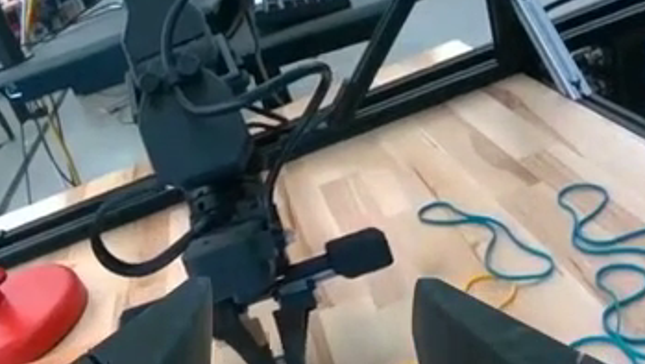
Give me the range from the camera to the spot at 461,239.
503mm.
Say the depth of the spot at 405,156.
648mm.
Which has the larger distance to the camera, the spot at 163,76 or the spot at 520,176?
The spot at 520,176.
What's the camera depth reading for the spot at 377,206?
582mm.
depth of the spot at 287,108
840mm.
